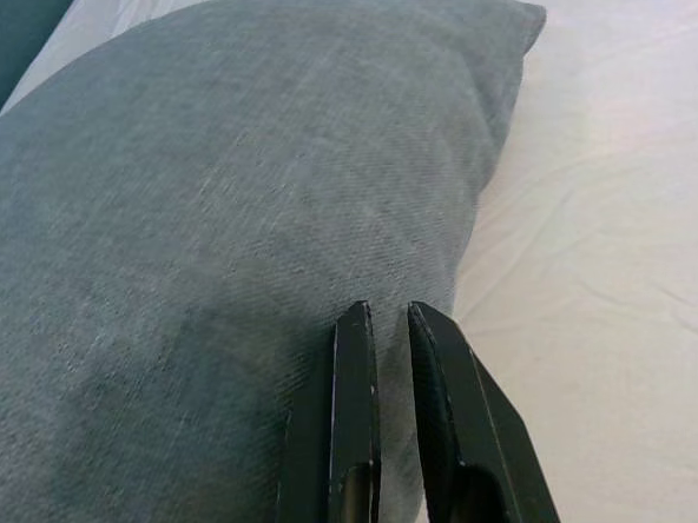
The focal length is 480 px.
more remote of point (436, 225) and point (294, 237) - point (436, 225)
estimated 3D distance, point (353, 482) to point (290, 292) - 0.05 m
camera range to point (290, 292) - 0.10 m
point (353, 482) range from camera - 0.07 m
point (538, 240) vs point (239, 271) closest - point (239, 271)
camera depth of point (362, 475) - 0.07 m
